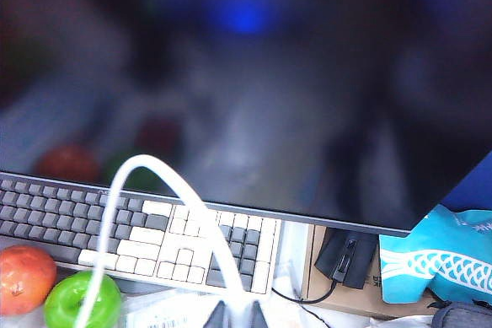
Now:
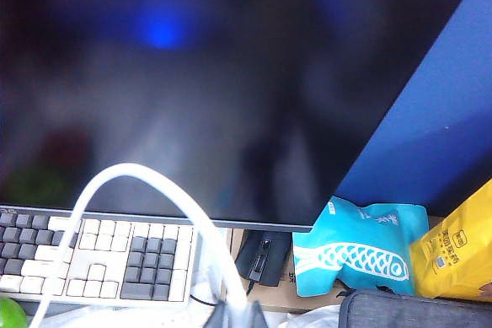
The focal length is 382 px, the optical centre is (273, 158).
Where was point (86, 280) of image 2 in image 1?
[175, 263]
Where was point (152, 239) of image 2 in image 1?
[236, 228]
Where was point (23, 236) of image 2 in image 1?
[119, 217]
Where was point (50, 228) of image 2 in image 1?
[144, 210]
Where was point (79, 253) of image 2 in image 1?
[169, 237]
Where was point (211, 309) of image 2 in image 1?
[292, 304]
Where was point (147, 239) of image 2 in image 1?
[232, 228]
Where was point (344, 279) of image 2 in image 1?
[436, 289]
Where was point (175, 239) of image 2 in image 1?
[259, 231]
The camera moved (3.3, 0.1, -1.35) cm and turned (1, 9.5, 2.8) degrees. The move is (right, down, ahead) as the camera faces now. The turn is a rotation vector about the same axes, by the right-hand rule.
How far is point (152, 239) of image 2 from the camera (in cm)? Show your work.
Match in image 1: (236, 228)
Lens distortion: small
Corrected for the turn = (236, 228) rotated by (-1, -9.5, -2.8) degrees = (174, 240)
Parallax in x = 174 - 152 = 22 px
Pixels from centre = 174 - 273 = -99 px
Depth = (focal length * move right - pixels from centre * move ahead) / parallax = (382 * 3.3 - (-99) * (-1.35)) / 22 = (1260.6 - 133.65) / 22 = 1126.95 / 22 = 51.2 cm
